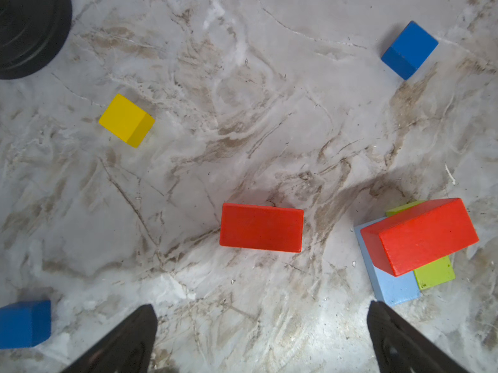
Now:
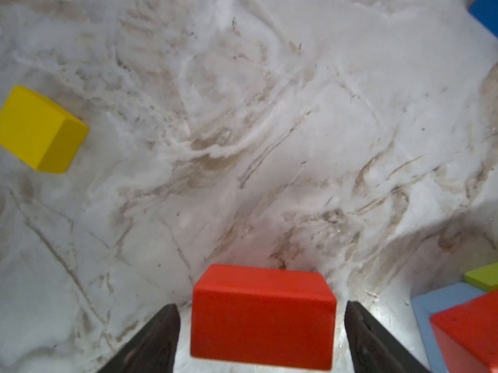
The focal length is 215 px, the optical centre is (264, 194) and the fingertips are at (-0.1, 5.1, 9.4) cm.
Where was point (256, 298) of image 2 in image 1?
[258, 212]
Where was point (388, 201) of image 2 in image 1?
[338, 167]
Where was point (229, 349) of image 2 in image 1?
[242, 239]
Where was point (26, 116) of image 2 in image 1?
[123, 111]
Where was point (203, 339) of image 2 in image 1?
[228, 234]
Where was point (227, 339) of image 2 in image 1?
[241, 235]
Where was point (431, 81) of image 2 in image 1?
[362, 97]
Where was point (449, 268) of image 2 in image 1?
[377, 208]
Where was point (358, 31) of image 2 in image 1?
[319, 68]
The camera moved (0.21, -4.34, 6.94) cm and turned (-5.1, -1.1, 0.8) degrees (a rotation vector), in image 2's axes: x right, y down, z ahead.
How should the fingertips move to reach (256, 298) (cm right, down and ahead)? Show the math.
Same point in image 1: (258, 212)
Lens distortion: small
With the camera's turn undone = (258, 212) rotated by (5.1, 1.1, -0.8) degrees = (262, 193)
Parallax in y = 193 − 298 = -105 px
Pixels from centre = 193 − 194 = -1 px
Depth = (focal length × move down − pixels from centre × move ahead) / parallax = (215 × (-4.34) − (-1) × 6.94) / (-105) = (-933.1 − (-6.94)) / (-105) = -926.16 / (-105) = 8.8 cm
Right of the camera ≈ -0.3 cm
Down from the camera ≈ 4.0 cm
From the fingertips = (right, down, depth) − fingertips = (-0.3, 4.0, 8.8) − (-0.1, 5.1, 9.4) = (-0.2, -1.1, -0.6) cm
If I closed now, would that point be between the fingertips? maybe
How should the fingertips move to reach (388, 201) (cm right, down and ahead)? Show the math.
Same point in image 1: (338, 167)
Lens distortion: small
With the camera's turn undone = (338, 167) rotated by (5.1, 1.1, -0.8) degrees = (343, 146)
Parallax in y = 146 − 201 = -55 px
Pixels from centre = 146 − 194 = -48 px
Depth = (focal length × move down − pixels from centre × move ahead) / parallax = (215 × (-4.34) − (-48) × 6.94) / (-55) = (-933.1 − (-333.12)) / (-55) = -599.98 / (-55) = 10.9 cm
Right of the camera = (x − centre x) × depth / focal length = (388 − 264) × 10.9 / 215 = 6.3 cm
Down from the camera = (y − centre y) × depth / focal length = (201 − 194) × 10.9 / 215 = 0.4 cm
From the fingertips = (right, down, depth) − fingertips = (6.3, 0.4, 10.9) − (-0.1, 5.1, 9.4) = (6.4, -4.7, 1.5) cm
If I closed now, would that point be between the fingertips? no
